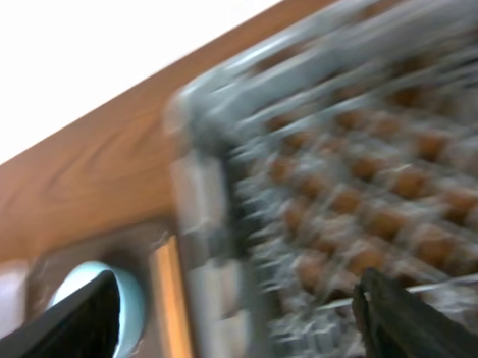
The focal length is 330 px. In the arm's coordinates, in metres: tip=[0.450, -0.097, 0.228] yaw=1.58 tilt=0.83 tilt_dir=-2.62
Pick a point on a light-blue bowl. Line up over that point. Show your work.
Light-blue bowl: at (135, 319)
Where the gripper would land: (357, 279)
Error right in the image ≈ -0.248 m
Error up in the image ≈ -0.048 m
Image right, in the arm's axes = (cos(yaw), sin(yaw)) = (cos(1.58), sin(1.58)) = (-0.009, 1.000)
Image up, in the arm's axes = (-sin(yaw), cos(yaw)) = (-1.000, -0.009)
Move = error right * image right + error up * image up = -0.248 * (-0.009, 1.000) + (-0.048) * (-1.000, -0.009) = (0.050, -0.248) m
Target = tip + move = (0.450, -0.097) + (0.050, -0.248) = (0.500, -0.345) m
Length of the move = sqrt(0.050^2 + (-0.248)^2) = 0.253 m
Lined up before the move (within 0.02 m)? 0.253 >= 0.02, so no
